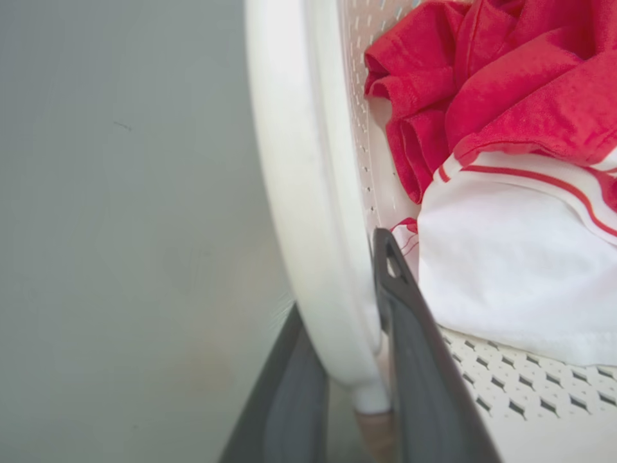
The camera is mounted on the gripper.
Depth to the spot at (257, 280), please. Answer: Roughly 213 mm
which one closer to camera, the spot at (238, 184) or the spot at (516, 299)? Answer: The spot at (516, 299)
Compute the depth of the spot at (580, 352) in camera coordinates. Answer: Roughly 115 mm
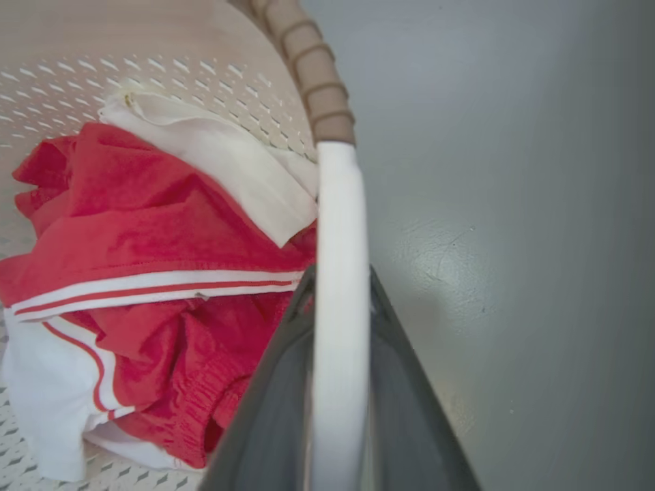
Depth to the spot at (623, 380), please. Answer: Roughly 177 mm
Compute the depth of the spot at (424, 268) in camera coordinates. Answer: Roughly 201 mm
